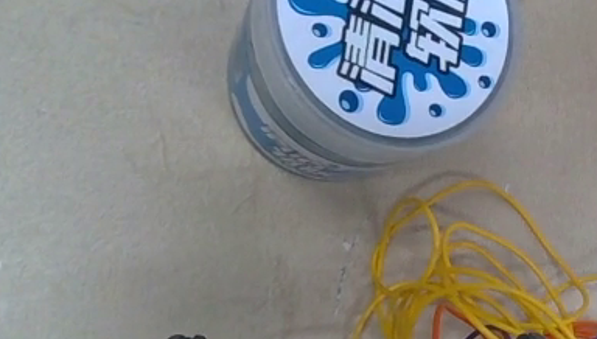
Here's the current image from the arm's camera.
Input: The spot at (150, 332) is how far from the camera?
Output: Approximately 206 millimetres.
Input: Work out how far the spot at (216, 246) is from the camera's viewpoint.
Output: Approximately 213 millimetres.
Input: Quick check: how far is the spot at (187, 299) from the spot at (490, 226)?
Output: Approximately 107 millimetres.
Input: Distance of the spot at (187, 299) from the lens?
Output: Approximately 209 millimetres.
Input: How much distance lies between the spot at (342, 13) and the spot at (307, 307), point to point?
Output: Approximately 101 millimetres.
